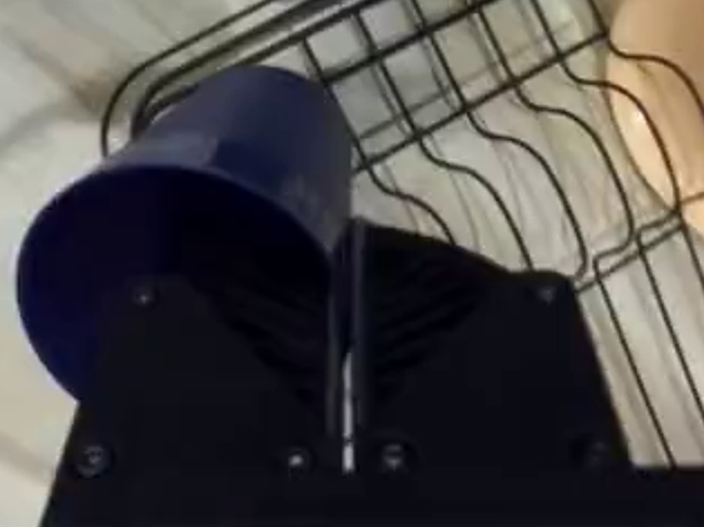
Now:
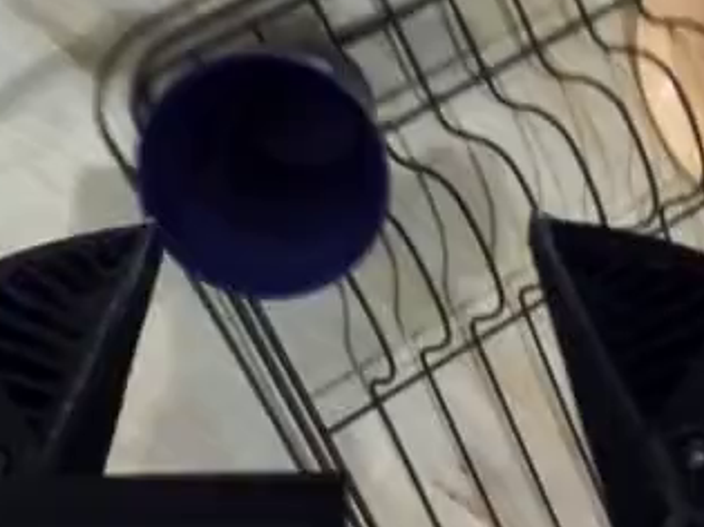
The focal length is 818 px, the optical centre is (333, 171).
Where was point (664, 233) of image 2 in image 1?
[642, 257]
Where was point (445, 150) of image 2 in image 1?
[430, 180]
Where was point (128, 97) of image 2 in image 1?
[128, 130]
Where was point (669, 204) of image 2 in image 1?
[644, 229]
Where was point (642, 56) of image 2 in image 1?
[613, 89]
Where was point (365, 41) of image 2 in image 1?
[352, 78]
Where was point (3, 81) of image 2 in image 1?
[8, 120]
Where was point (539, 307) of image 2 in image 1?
hidden
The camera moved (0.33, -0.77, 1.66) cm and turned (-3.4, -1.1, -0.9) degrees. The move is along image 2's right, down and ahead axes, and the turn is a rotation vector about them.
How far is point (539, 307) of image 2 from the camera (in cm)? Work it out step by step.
Match in image 1: hidden, so can't triangulate
Estimated depth ≈ 40.6 cm
